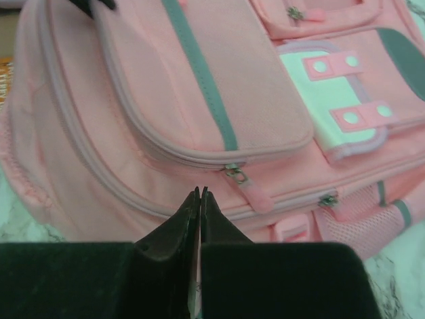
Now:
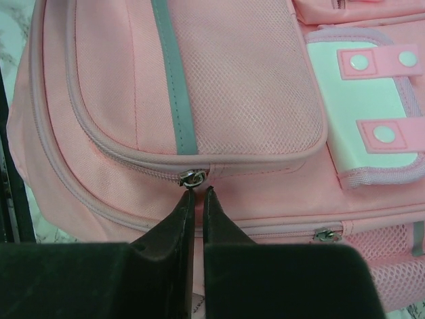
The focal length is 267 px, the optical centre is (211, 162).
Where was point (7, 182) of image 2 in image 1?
out of view
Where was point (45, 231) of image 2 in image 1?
hidden
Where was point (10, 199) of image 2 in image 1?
out of view
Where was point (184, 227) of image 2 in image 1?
on the gripper
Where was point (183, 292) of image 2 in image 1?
on the gripper
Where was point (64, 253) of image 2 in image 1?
on the gripper
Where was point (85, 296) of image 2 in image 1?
on the gripper
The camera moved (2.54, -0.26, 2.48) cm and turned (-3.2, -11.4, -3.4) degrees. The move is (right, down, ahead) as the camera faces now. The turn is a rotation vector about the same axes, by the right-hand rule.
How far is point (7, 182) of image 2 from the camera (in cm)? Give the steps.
Match in image 1: out of view, so can't triangulate
Depth ≈ 32.8 cm
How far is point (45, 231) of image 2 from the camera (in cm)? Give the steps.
Match in image 1: hidden, so can't triangulate
Depth ≈ 29.8 cm
